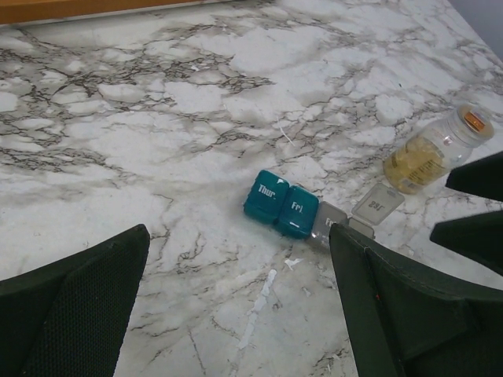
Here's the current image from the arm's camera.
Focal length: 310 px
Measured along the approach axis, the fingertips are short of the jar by 131 mm.
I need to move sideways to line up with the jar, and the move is 183 mm to the right.
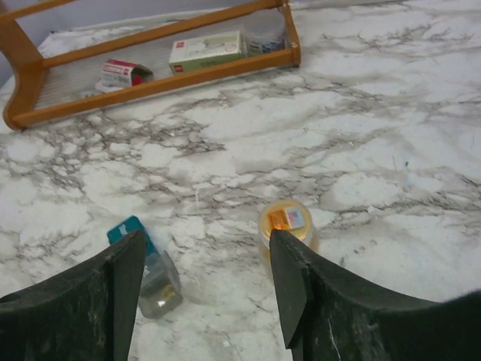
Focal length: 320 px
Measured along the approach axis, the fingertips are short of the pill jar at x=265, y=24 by 401 mm.
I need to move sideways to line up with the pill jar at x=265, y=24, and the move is 75 mm to the right.
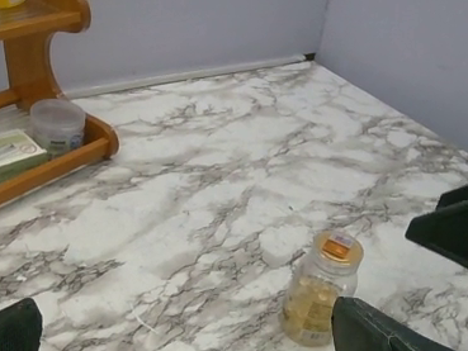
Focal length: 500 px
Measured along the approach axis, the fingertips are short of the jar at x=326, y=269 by 144 mm.
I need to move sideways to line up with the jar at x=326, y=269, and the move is 95 mm to the right.
